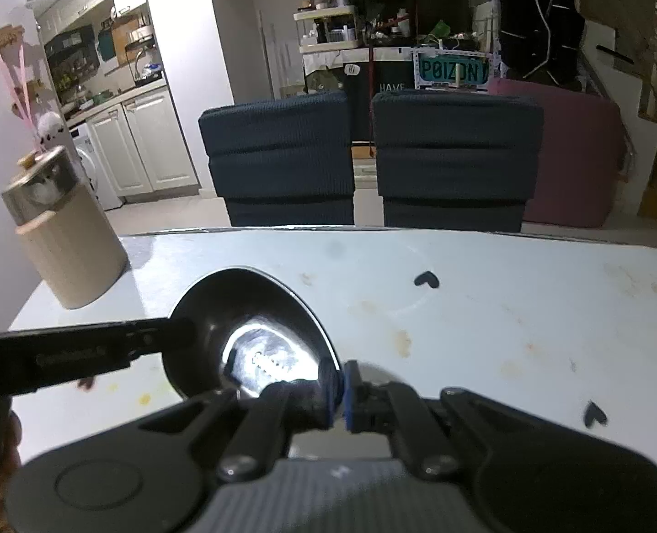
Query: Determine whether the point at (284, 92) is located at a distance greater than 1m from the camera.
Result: Yes.
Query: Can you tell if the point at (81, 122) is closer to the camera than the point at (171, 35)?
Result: No.
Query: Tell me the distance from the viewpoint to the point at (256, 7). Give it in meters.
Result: 1.71
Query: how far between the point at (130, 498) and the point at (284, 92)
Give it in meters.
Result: 2.40
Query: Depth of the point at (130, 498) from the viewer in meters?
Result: 0.04
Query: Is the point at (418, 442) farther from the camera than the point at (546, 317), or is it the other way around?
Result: point at (546, 317)
